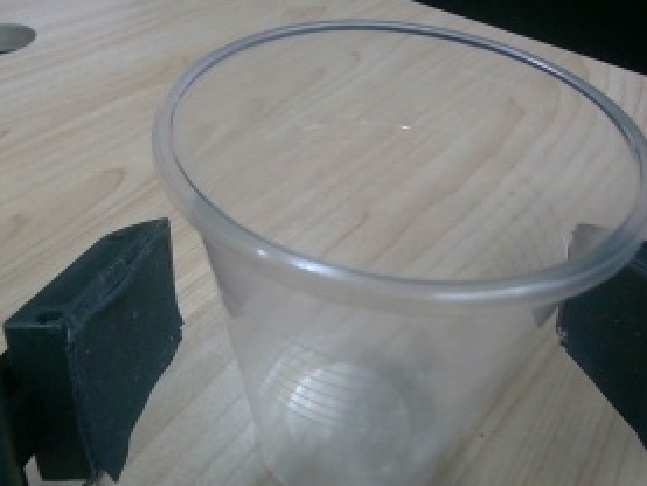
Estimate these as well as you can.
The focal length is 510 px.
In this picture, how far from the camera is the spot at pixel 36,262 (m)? Estimated at 0.174m.
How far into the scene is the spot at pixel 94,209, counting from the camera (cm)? Roughly 19.6cm.
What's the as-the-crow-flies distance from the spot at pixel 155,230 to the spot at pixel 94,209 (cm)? 12.1cm or so.
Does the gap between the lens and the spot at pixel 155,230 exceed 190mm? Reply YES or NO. NO
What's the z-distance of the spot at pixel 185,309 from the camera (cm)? 16.4cm.
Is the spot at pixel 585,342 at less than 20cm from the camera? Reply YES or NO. YES
